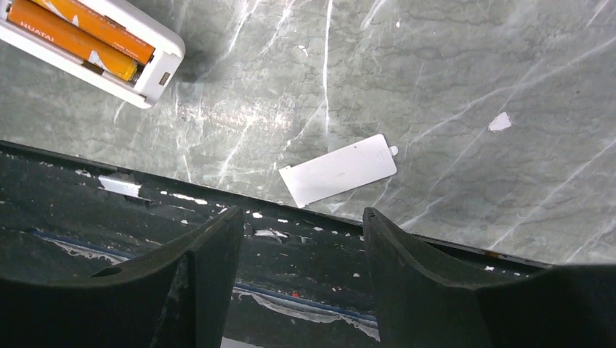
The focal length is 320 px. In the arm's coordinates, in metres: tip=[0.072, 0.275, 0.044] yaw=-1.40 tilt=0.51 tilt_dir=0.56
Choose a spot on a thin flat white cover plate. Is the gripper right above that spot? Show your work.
Thin flat white cover plate: pixel (339, 172)
Going straight down, the gripper lands at: (317, 180)
Error right in the image ~ 0.012 m
Error up in the image ~ 0.006 m
Image right, in the arm's axes = (cos(yaw), sin(yaw)) = (cos(-1.40), sin(-1.40)) = (0.170, -0.985)
Image up, in the arm's axes = (-sin(yaw), cos(yaw)) = (0.985, 0.170)
Move = error right * image right + error up * image up = 0.012 * (0.170, -0.985) + 0.006 * (0.985, 0.170) = (0.008, -0.011) m
Target = tip + move = (0.072, 0.275) + (0.008, -0.011) = (0.080, 0.264) m
Distance to move = sqrt(0.008**2 + (-0.011)**2) = 0.014 m
Lined up (within 0.02 m)? 0.014 < 0.02, so yes
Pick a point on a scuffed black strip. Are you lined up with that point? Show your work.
Scuffed black strip: pixel (86, 210)
Going straight down, the gripper lands at: (317, 180)
Error right in the image ~ -0.164 m
Error up in the image ~ -0.035 m
Image right, in the arm's axes = (cos(yaw), sin(yaw)) = (cos(-1.40), sin(-1.40)) = (0.170, -0.985)
Image up, in the arm's axes = (-sin(yaw), cos(yaw)) = (0.985, 0.170)
Move = error right * image right + error up * image up = -0.164 * (0.170, -0.985) + (-0.035) * (0.985, 0.170) = (-0.062, 0.156) m
Target = tip + move = (0.072, 0.275) + (-0.062, 0.156) = (0.010, 0.431) m
Distance to move = sqrt((-0.062)**2 + 0.156**2) = 0.168 m
Lined up (within 0.02 m)? 0.168 >= 0.02, so no
